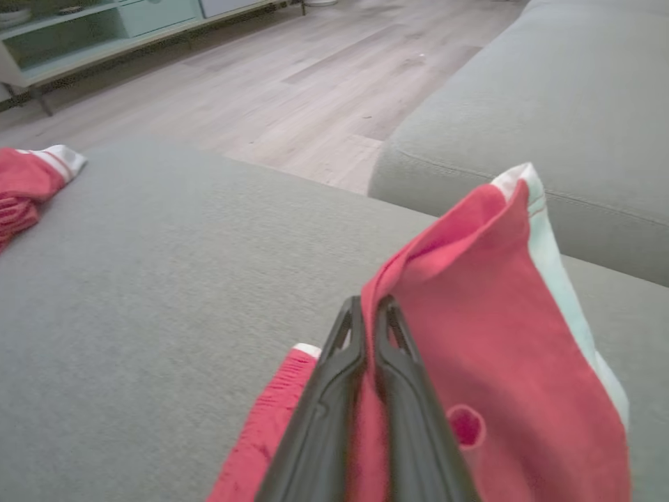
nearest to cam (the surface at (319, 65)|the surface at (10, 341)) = surface at (10, 341)
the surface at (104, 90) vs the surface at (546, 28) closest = surface at (546, 28)
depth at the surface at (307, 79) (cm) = 176
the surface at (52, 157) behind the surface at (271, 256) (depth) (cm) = 14
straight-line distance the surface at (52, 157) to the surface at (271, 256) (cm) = 33
